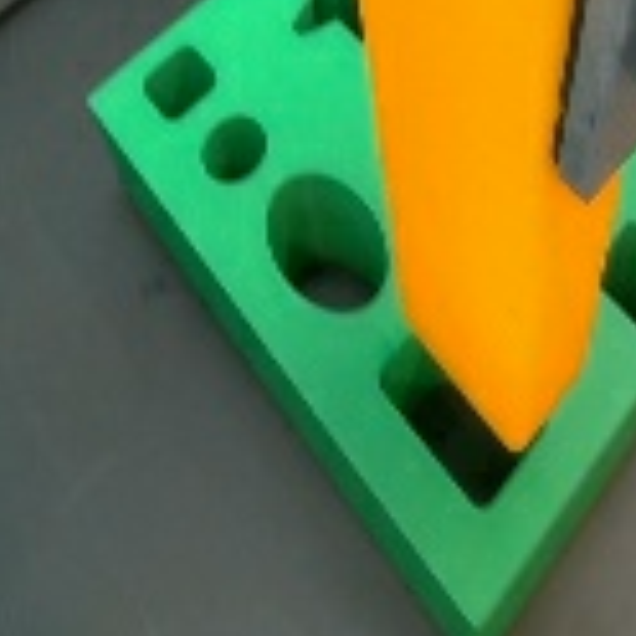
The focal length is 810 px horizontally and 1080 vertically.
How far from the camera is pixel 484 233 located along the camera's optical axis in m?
0.166

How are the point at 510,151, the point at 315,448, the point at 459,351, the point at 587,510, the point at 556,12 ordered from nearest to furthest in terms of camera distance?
1. the point at 556,12
2. the point at 510,151
3. the point at 459,351
4. the point at 587,510
5. the point at 315,448

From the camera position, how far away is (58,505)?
33.8cm

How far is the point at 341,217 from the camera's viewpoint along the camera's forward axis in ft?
1.093

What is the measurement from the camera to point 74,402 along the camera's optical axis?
1.163ft

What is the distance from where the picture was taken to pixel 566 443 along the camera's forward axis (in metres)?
0.263

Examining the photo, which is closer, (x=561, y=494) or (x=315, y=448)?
(x=561, y=494)

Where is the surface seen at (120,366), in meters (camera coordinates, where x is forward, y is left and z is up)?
(0.358, 0.082, -0.014)

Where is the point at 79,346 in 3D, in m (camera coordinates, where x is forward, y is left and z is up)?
(0.365, 0.101, -0.008)

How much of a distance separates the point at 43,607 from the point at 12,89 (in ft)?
0.676

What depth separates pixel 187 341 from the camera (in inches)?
14.10

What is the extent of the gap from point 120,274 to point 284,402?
0.332ft

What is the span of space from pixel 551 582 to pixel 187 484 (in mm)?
143

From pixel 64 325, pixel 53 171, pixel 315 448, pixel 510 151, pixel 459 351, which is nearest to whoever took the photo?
pixel 510 151

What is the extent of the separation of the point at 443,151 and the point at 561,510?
133 millimetres

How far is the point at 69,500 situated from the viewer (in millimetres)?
339

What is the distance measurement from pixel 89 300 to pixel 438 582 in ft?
0.632

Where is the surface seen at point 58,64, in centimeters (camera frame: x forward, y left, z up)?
(43.2, 13.4, 10.0)

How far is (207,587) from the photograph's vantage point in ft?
1.040

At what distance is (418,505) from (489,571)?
0.028 metres

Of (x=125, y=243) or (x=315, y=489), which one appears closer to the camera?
(x=315, y=489)

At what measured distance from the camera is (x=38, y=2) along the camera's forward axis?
45.2 cm

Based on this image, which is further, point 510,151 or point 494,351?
point 494,351
